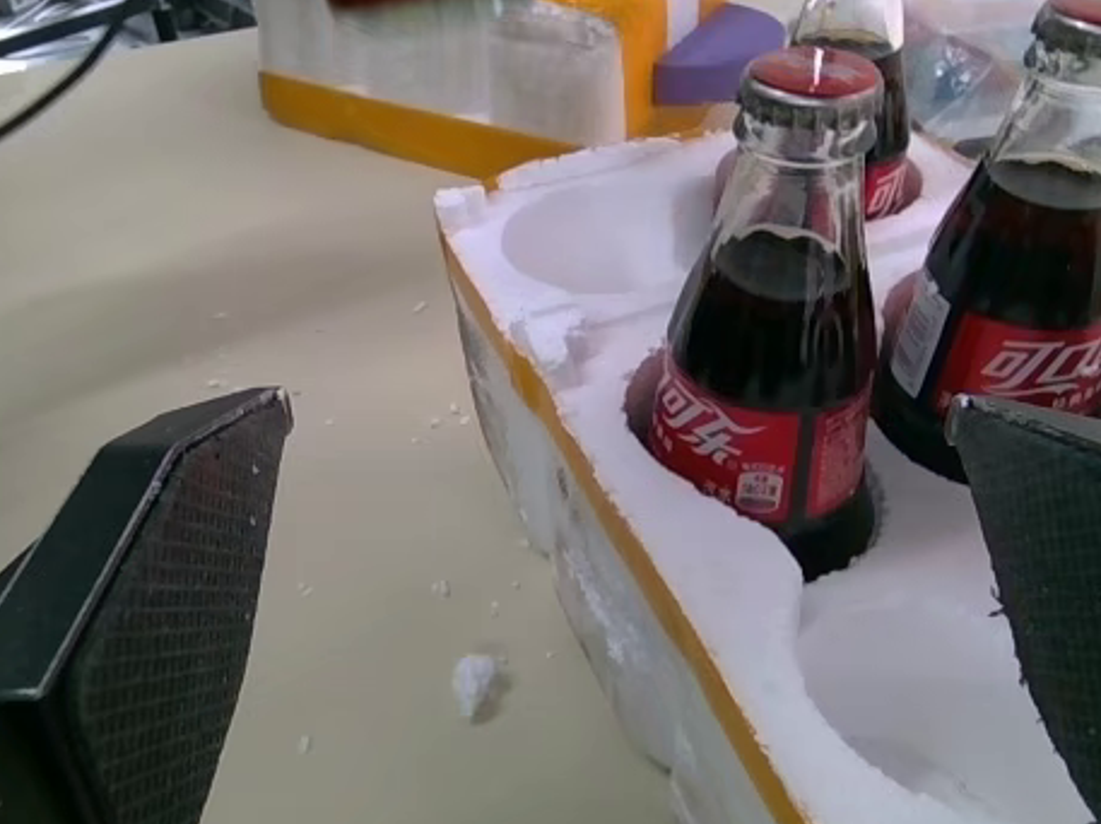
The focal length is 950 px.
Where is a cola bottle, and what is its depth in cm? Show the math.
Location: (760, 418)
Edges: (675, 311), (872, 314)
Size in the image = sqrt((872 - 675)^2 + (314 - 311)^2) = 197 px
True size ≈ 4.3 cm
Distance = focal length * true size / size in the image = 950 * 4.3 / 197 = 20.7 cm
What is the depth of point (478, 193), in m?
0.318
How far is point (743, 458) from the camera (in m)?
0.218
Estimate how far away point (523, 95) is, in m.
0.499
